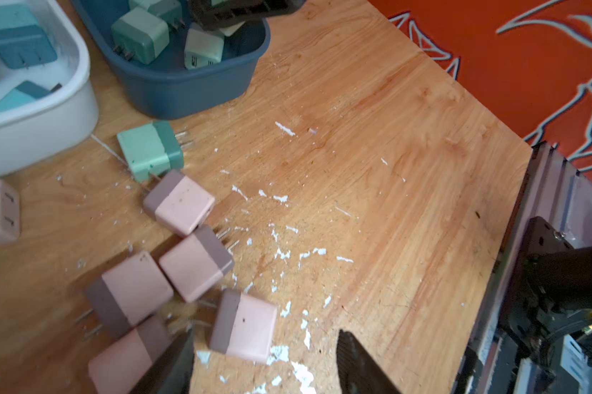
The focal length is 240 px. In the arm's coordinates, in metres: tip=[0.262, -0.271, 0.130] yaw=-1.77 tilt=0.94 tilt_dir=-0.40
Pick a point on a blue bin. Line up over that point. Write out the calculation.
Blue bin: at (169, 91)
Spot straight below the gripper: (230, 337)
Error right in the picture: about -0.067 m
Error up in the picture: about 0.182 m
Picture right, in the arm's axes = (cos(yaw), sin(yaw)) = (cos(-1.77), sin(-1.77)) = (-0.198, -0.980)
Picture up, in the arm's axes = (-sin(yaw), cos(yaw)) = (0.980, -0.198)
Move = error right * picture right + error up * picture up = -0.067 * (-0.198, -0.980) + 0.182 * (0.980, -0.198) = (0.192, 0.030) m
Target = tip + move = (0.262, -0.271) + (0.192, 0.030) = (0.454, -0.241) m
Distance to move = sqrt(0.192^2 + 0.030^2) = 0.194 m
Lined up to begin with (within 0.02 m)? 0.194 >= 0.02, so no
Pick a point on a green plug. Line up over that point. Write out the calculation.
Green plug: at (152, 150)
Spot straight below the gripper: (230, 337)
Error right in the picture: about -0.076 m
Error up in the picture: about 0.137 m
Picture right, in the arm's axes = (cos(yaw), sin(yaw)) = (cos(-1.77), sin(-1.77)) = (-0.198, -0.980)
Picture up, in the arm's axes = (-sin(yaw), cos(yaw)) = (0.980, -0.198)
Move = error right * picture right + error up * picture up = -0.076 * (-0.198, -0.980) + 0.137 * (0.980, -0.198) = (0.149, 0.047) m
Target = tip + move = (0.262, -0.271) + (0.149, 0.047) = (0.411, -0.224) m
Distance to move = sqrt(0.149^2 + 0.047^2) = 0.156 m
Lined up to begin with (within 0.02 m)? 0.156 >= 0.02, so no
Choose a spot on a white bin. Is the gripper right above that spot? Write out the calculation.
White bin: at (5, 149)
Spot straight below the gripper: (230, 337)
Error right in the picture: about -0.167 m
Error up in the picture: about 0.112 m
Picture right, in the arm's axes = (cos(yaw), sin(yaw)) = (cos(-1.77), sin(-1.77)) = (-0.198, -0.980)
Picture up, in the arm's axes = (-sin(yaw), cos(yaw)) = (0.980, -0.198)
Move = error right * picture right + error up * picture up = -0.167 * (-0.198, -0.980) + 0.112 * (0.980, -0.198) = (0.143, 0.141) m
Target = tip + move = (0.262, -0.271) + (0.143, 0.141) = (0.405, -0.130) m
Distance to move = sqrt(0.143^2 + 0.141^2) = 0.201 m
Lined up (within 0.02 m)? 0.201 >= 0.02, so no
